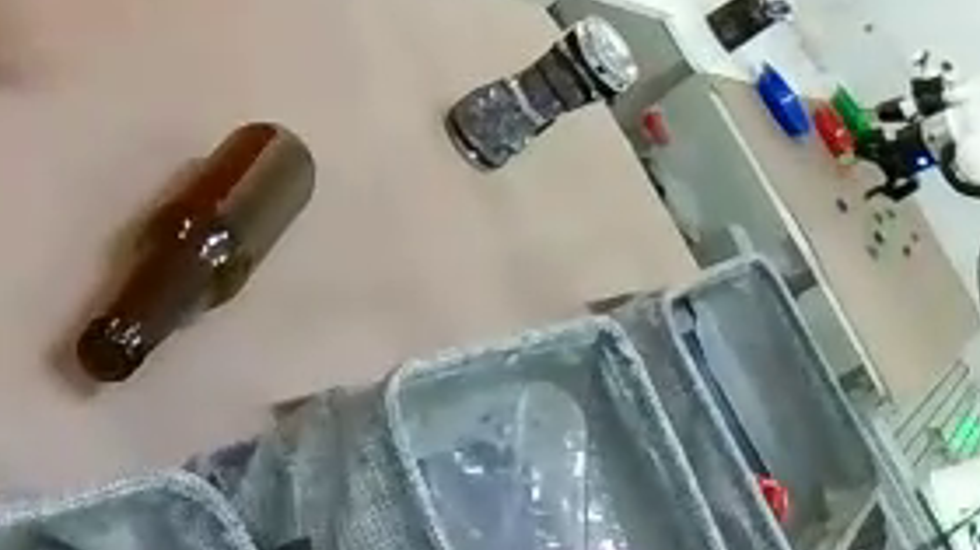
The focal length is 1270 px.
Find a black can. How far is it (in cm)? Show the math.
Pixel: (589, 64)
Edges: (458, 148), (626, 40)
Size in pixels = √((626 − 458)² + (148 − 40)²) = 200 px
True size ≈ 14.1 cm
Depth = focal length × true size / size in pixels = 1270 × 14.1 / 200 = 89.5 cm
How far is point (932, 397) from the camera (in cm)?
216.1
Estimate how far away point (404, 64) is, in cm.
89.3
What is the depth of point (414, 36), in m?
0.93
